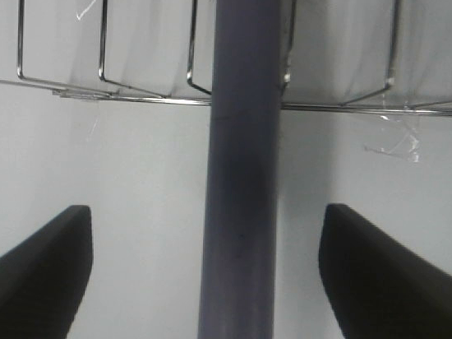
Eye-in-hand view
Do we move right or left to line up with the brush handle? right
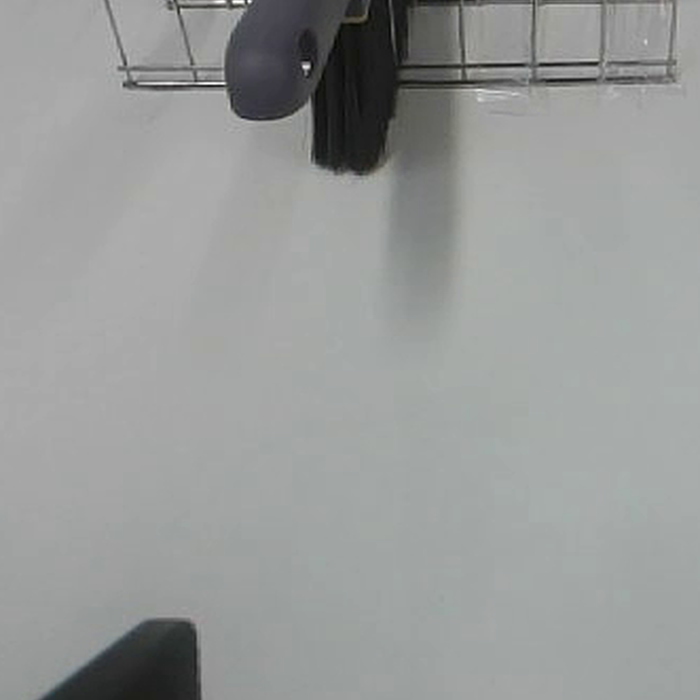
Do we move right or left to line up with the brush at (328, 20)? left
